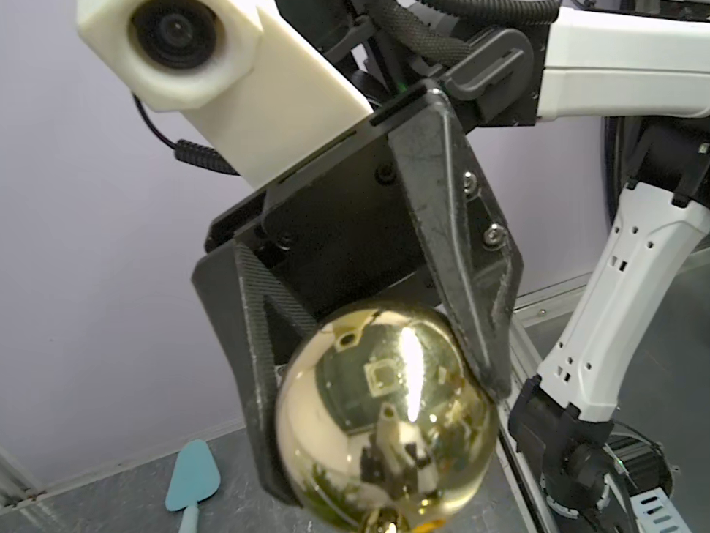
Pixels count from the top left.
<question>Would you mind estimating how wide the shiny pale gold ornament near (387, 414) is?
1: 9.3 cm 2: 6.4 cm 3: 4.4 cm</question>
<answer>3: 4.4 cm</answer>
